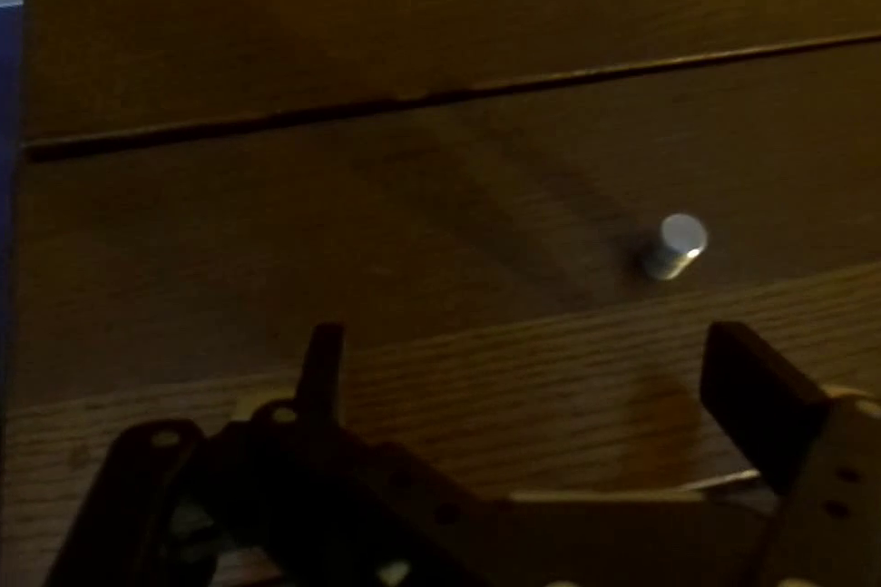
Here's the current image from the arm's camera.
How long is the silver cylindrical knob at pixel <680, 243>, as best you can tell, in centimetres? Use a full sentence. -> The physical length of the silver cylindrical knob at pixel <680, 243> comes to roughly 2 centimetres.
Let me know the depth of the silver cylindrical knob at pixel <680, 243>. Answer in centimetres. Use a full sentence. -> The estimated depth of the silver cylindrical knob at pixel <680, 243> from the camera is 16 centimetres.
